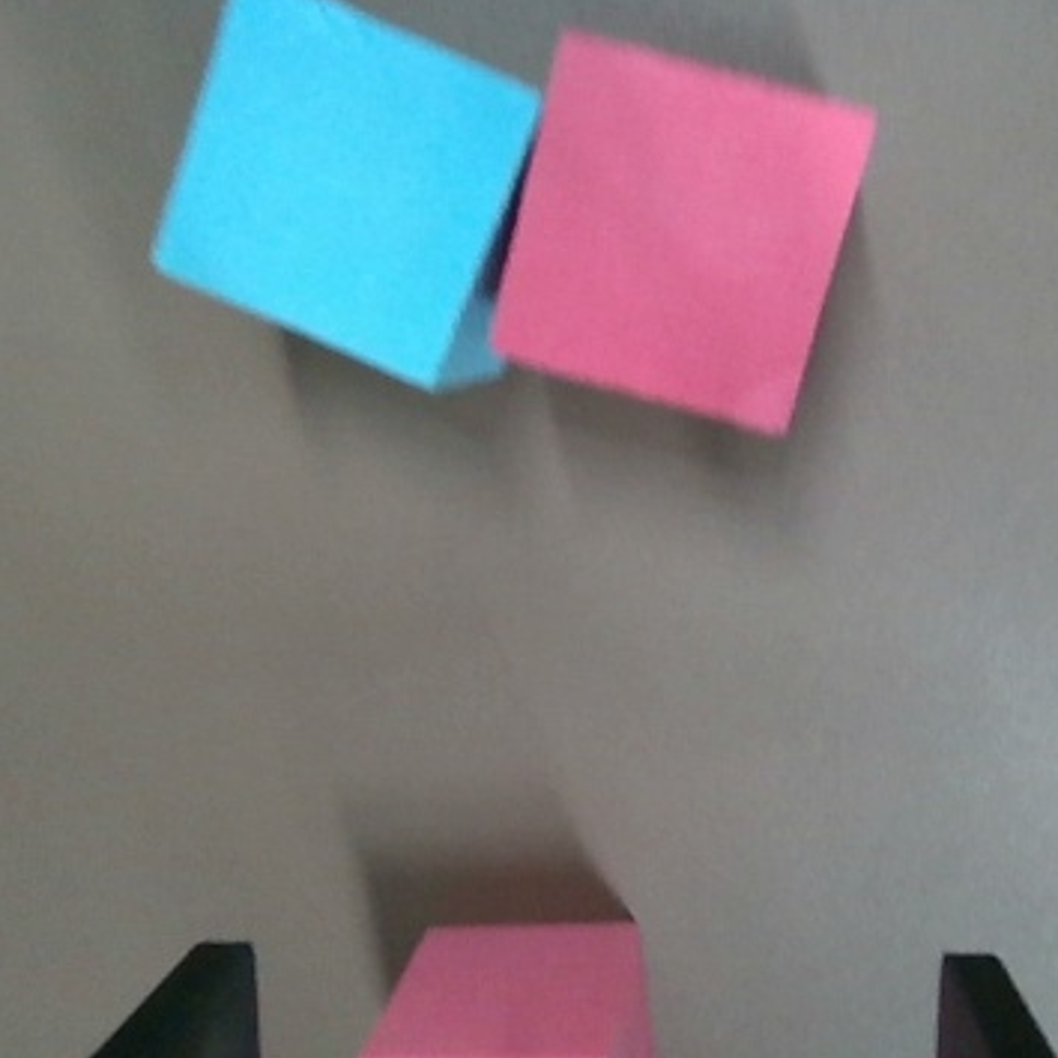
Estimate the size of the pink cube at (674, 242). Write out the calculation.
Actual span ≈ 5.9 cm
Edge pixels: (633, 394), (721, 71)
Apparent span = √((721 - 633)² + (394 - 71)²) = 335 px
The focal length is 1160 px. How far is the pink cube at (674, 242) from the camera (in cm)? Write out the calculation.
Depth = focal length × actual span / apparent span = 1160 × 5.9 / 335 = 20.4 cm
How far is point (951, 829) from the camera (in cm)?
29.9
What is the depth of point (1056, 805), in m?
0.294
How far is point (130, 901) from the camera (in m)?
0.326
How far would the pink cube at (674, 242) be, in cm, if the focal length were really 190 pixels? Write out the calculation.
Depth = focal length × actual span / apparent span = 190 × 5.9 / 335 = 3.3 cm
